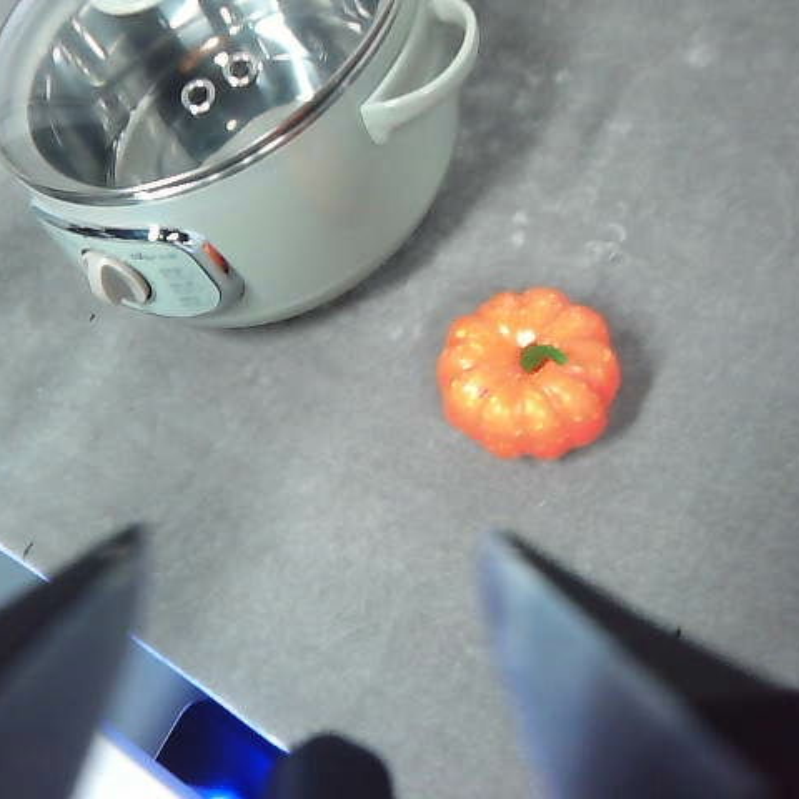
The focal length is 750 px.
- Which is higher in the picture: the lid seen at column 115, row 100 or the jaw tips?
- the lid seen at column 115, row 100
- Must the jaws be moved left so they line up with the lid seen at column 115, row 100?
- yes
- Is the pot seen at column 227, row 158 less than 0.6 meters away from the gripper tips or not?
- yes
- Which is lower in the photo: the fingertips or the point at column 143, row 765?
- the point at column 143, row 765
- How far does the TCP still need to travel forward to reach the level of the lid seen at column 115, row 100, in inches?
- about 16.0 inches
